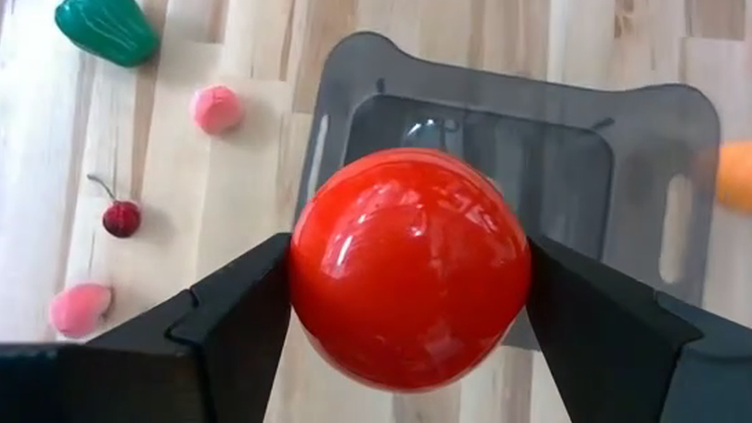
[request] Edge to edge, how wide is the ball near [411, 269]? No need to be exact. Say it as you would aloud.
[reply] Fifty-two millimetres.
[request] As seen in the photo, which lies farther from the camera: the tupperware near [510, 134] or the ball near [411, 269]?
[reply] The tupperware.
